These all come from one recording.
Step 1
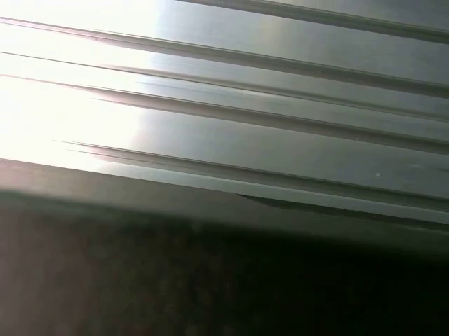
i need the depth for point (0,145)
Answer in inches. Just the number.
7.3
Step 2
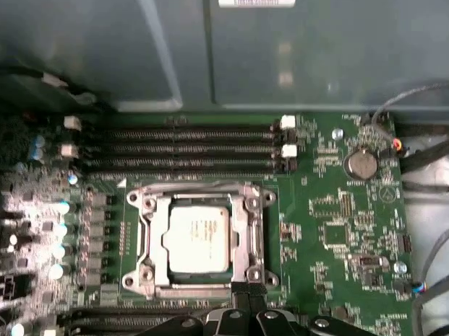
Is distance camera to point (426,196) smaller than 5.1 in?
nope
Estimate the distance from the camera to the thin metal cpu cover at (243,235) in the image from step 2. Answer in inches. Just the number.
7.4
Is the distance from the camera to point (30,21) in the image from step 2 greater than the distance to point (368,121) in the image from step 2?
nope
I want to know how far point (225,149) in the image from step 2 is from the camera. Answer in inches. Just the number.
8.1
